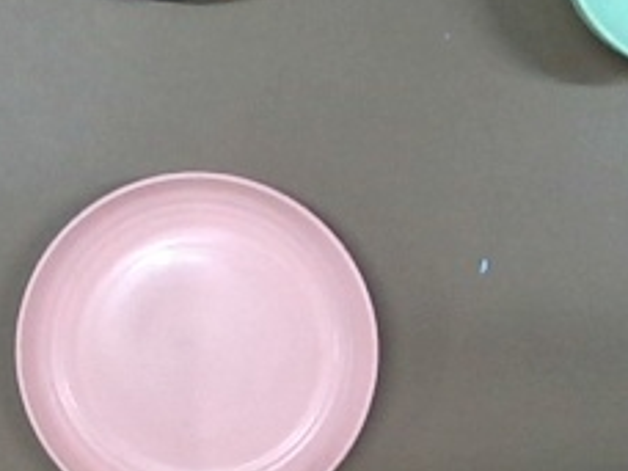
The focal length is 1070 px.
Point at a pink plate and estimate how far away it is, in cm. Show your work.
Position in the image: (196, 351)
Edges: (15, 351), (378, 351)
Size in pixels = 378 - 15 = 363 px
Real size ≈ 20.2 cm
Distance = focal length * real size / size in pixels = 1070 * 20.2 / 363 = 59.5 cm
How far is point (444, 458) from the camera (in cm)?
61.5
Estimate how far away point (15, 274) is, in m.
0.603
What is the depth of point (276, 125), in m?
0.583
